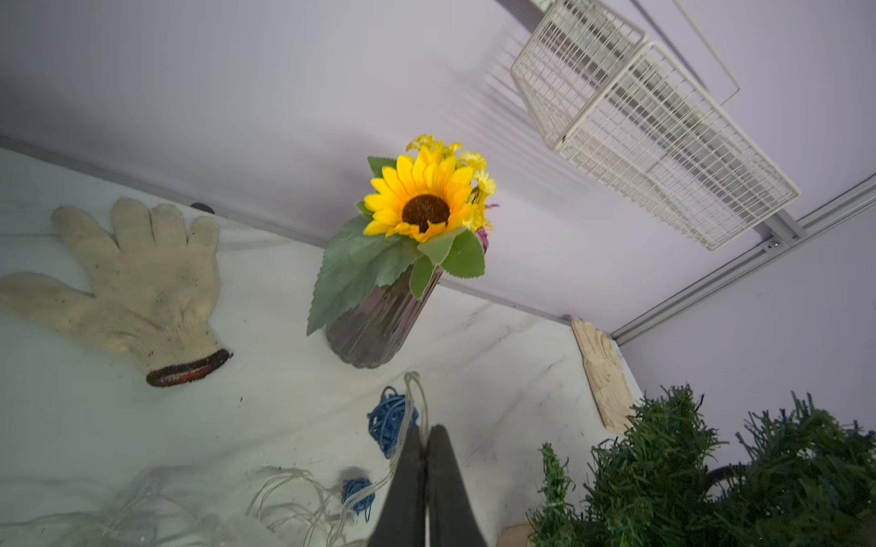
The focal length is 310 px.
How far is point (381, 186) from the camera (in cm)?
21.0
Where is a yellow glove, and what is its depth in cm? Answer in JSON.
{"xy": [144, 316], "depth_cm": 29.4}
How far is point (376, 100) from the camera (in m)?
0.36
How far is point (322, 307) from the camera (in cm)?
22.3
